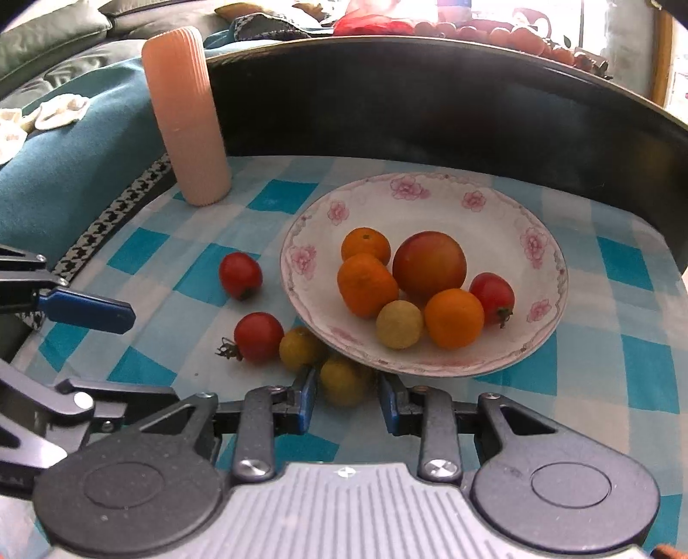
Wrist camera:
Taking depth into account, what's the distance between the spot at pixel [226, 197] and the plate located at [430, 197]? It's about 21.0 centimeters.
If you stretched a string from the spot at pixel [517, 186] straight to the yellow fruit located at [344, 381], how long would it be? Just about 26.0 centimeters.
What's the distance to the spot at pixel [285, 198] from the camera position? Roughly 30.3 centimeters from the viewpoint.
The yellow fruit located at [344, 381] vs the plate located at [430, 197]: is the first one nearer the camera? yes
